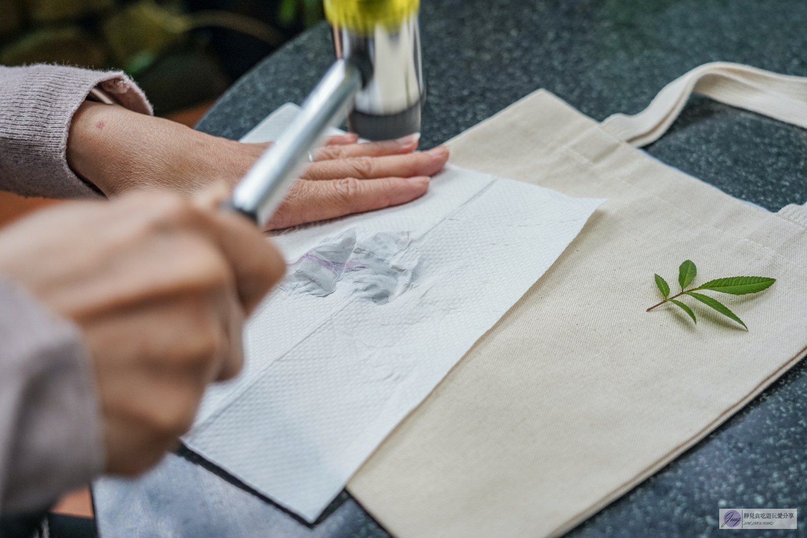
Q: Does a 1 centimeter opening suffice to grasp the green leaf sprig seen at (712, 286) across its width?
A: no
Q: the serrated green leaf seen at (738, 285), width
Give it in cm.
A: 0.9
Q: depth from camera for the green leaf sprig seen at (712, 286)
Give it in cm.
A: 43.1
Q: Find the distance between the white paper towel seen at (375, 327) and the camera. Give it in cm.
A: 42.7
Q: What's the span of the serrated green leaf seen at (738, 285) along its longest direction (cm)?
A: 4.2
